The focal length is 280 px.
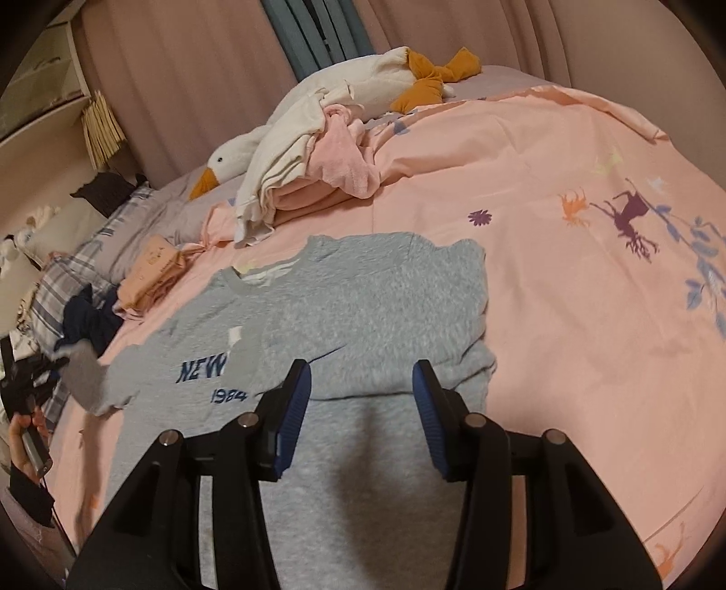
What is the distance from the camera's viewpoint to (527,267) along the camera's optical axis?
21.3cm

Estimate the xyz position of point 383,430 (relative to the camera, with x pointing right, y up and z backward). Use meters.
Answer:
(0.012, -0.085, -0.164)

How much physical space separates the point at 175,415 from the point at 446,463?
0.296 m

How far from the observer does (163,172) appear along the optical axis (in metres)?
1.144

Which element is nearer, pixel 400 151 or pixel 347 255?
pixel 347 255

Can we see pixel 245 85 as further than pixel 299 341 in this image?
Yes

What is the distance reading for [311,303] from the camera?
27.9 centimetres

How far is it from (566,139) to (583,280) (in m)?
0.305

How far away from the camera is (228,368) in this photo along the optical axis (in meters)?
0.258

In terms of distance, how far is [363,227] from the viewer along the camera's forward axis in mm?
356

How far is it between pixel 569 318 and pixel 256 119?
1.369m

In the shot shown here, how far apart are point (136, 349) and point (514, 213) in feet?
1.986

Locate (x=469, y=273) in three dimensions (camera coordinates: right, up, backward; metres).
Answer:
(0.088, 0.019, -0.222)

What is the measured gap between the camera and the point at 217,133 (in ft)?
3.450

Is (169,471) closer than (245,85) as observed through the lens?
Yes

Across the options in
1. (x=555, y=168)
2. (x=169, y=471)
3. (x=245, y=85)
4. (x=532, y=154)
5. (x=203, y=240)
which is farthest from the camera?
(x=245, y=85)

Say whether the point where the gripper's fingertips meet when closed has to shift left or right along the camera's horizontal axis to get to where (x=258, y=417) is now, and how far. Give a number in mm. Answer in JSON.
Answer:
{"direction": "left", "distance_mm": 34}

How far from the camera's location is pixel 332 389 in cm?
19.6

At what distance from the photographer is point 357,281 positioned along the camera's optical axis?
0.276 meters

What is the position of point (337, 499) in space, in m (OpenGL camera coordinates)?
(-0.016, -0.124, -0.138)

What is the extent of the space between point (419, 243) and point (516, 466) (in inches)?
9.29

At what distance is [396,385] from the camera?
0.560ft

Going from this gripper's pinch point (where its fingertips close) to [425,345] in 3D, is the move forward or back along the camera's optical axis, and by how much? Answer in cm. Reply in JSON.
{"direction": "forward", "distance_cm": 4.3}

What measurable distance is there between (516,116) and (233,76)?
119.2 cm

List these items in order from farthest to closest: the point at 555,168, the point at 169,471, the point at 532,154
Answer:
the point at 532,154
the point at 555,168
the point at 169,471

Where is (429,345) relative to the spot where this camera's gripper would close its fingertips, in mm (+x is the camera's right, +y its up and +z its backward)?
(40, 6, -42)

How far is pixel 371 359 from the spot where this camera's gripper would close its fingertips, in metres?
0.057
